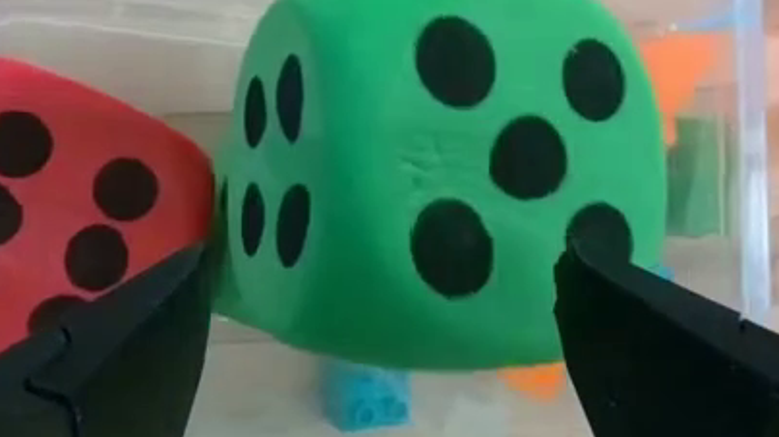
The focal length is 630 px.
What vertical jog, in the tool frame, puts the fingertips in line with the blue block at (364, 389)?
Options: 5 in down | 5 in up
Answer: 5 in down
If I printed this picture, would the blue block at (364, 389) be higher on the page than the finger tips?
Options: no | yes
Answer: no
